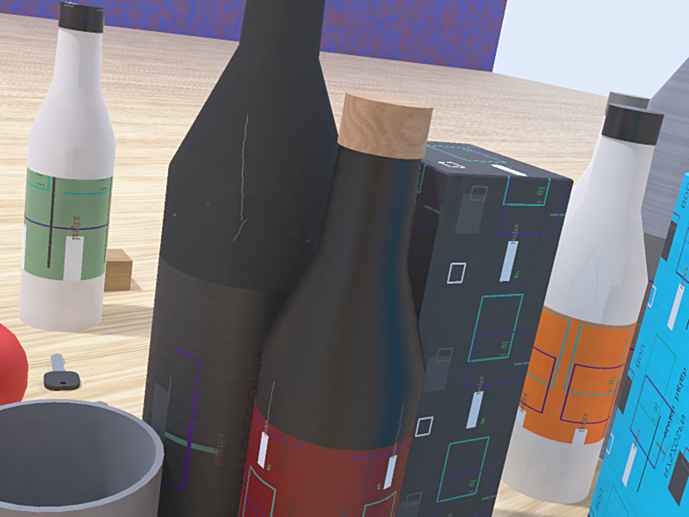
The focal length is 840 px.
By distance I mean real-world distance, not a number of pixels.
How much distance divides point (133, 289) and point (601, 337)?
412 mm

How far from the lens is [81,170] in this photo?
0.580 metres

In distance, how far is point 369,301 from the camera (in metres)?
0.281

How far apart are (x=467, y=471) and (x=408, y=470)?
36 millimetres

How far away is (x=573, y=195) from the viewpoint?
0.629 meters

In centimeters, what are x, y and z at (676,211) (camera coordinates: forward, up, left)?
(28.5, 1.6, -11.3)

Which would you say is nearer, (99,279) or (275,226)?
(275,226)

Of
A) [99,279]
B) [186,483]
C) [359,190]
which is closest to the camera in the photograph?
[359,190]

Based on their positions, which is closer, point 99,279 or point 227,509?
point 227,509

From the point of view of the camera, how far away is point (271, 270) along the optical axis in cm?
31.9

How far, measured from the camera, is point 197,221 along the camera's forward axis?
1.041ft

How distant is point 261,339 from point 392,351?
0.213 feet

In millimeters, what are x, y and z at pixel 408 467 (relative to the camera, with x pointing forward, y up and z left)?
(368, -92, -28)

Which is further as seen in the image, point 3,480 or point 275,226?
point 3,480

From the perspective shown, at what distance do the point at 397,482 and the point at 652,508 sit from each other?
89mm

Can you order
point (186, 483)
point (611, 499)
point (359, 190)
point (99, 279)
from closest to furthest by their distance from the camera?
point (359, 190) → point (611, 499) → point (186, 483) → point (99, 279)

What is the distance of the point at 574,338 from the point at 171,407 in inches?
9.31

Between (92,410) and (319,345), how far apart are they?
0.131 meters

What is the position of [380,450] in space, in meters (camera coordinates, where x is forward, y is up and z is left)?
(0.290, -0.067, -0.012)

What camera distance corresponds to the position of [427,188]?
1.103 ft

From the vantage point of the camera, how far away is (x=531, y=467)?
0.494m

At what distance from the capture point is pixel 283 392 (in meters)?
0.287

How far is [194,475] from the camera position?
34.3 centimetres
